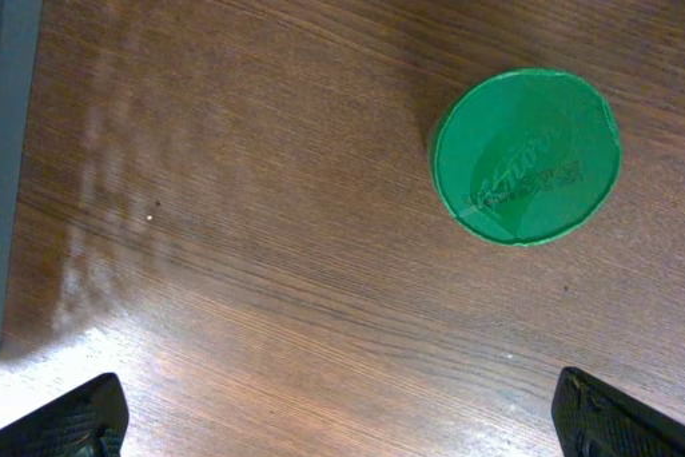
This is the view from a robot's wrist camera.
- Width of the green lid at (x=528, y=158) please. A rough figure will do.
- About 6 centimeters.
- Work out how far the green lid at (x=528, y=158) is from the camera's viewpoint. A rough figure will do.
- About 16 centimeters.
